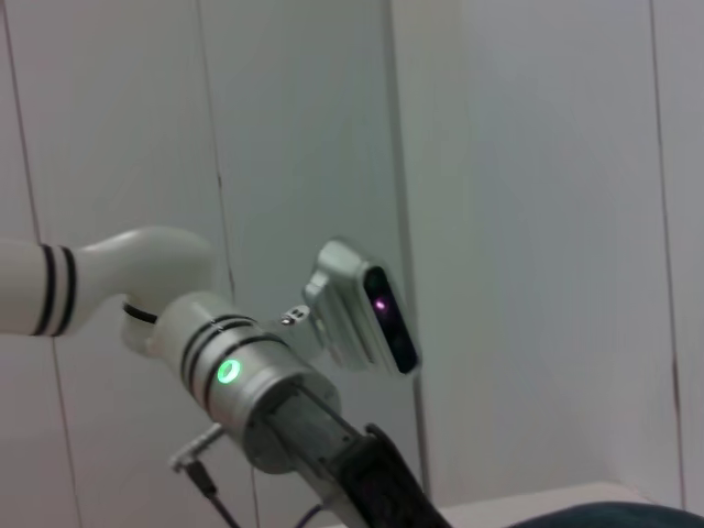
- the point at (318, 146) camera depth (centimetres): 129
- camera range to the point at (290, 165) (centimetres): 130
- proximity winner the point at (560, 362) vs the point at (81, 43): point at (560, 362)
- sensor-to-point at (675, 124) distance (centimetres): 57
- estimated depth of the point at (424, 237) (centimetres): 119
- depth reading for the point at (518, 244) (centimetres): 85
